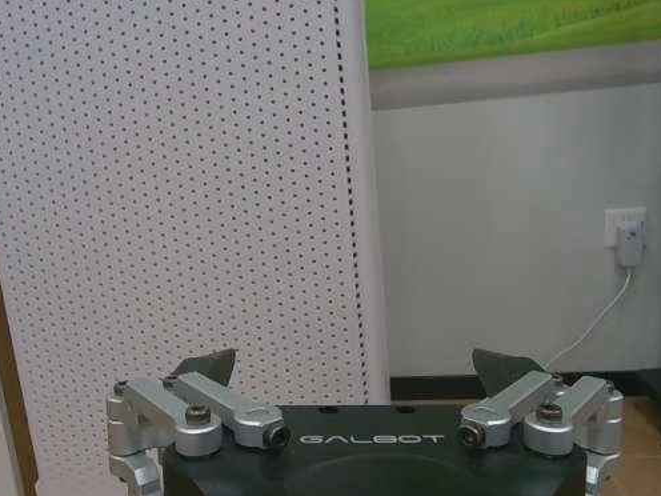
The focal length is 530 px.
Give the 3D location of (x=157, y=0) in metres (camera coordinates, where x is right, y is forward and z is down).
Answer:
(-0.214, 0.643, -0.307)

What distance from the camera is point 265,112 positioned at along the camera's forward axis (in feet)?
2.152

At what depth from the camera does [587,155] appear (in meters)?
1.108

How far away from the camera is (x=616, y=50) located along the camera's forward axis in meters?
1.056

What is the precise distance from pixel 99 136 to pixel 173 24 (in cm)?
17.7

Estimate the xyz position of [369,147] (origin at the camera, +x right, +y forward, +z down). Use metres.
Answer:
(0.051, 0.680, -0.130)

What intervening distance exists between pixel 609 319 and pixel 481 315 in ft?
0.919

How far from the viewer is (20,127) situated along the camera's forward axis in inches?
27.68

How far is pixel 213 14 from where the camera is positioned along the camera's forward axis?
63.8cm

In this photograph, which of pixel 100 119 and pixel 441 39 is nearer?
pixel 100 119

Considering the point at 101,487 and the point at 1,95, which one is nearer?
the point at 1,95

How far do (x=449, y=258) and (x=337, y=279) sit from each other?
22.32 inches

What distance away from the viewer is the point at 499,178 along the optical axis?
114.2 centimetres

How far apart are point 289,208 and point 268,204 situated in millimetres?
28

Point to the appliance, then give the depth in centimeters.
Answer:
(152, 206), 70.2 centimeters

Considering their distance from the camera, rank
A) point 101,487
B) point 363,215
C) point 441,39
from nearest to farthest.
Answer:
point 363,215 → point 101,487 → point 441,39

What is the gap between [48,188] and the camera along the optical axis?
0.717m

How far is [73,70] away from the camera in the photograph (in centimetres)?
67.6
